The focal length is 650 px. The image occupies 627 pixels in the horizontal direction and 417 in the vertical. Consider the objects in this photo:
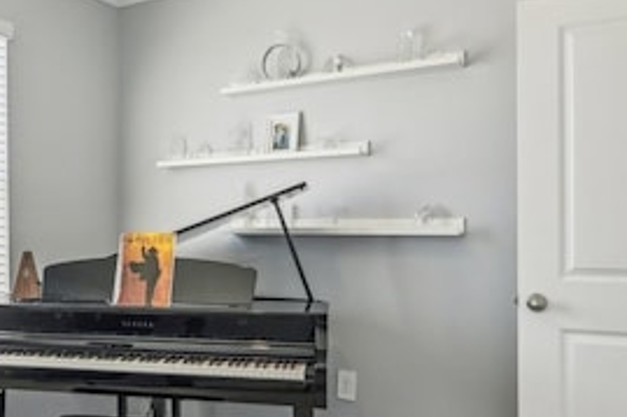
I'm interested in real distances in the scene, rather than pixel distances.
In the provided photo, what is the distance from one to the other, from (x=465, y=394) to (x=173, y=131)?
1.92m

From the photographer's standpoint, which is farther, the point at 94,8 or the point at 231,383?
the point at 94,8

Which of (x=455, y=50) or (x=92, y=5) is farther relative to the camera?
(x=92, y=5)

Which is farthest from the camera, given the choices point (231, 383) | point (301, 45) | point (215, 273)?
point (301, 45)

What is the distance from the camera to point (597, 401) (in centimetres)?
246

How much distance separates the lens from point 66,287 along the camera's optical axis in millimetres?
2584

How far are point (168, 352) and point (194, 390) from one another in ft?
0.66

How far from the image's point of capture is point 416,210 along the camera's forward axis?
293cm

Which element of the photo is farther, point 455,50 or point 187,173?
point 187,173

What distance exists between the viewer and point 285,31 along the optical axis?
10.5 feet

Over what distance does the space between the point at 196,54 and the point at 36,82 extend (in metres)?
0.85

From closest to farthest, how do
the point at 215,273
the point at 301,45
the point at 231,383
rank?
1. the point at 231,383
2. the point at 215,273
3. the point at 301,45

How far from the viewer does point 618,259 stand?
2446 millimetres

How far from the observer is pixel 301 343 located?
7.78ft

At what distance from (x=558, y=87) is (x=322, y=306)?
1168mm

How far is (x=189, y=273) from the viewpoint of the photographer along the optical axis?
2.60 meters

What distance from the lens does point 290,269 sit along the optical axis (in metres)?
3.20

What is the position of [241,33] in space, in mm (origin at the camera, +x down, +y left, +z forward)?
(-881, 388, 3288)

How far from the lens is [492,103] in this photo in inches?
111

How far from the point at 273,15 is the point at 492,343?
5.91 feet

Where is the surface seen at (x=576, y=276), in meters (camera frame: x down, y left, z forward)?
(0.24, -0.89, 2.49)

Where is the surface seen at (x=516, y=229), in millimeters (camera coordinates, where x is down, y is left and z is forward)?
(86, -750, 2707)

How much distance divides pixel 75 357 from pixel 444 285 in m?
1.56
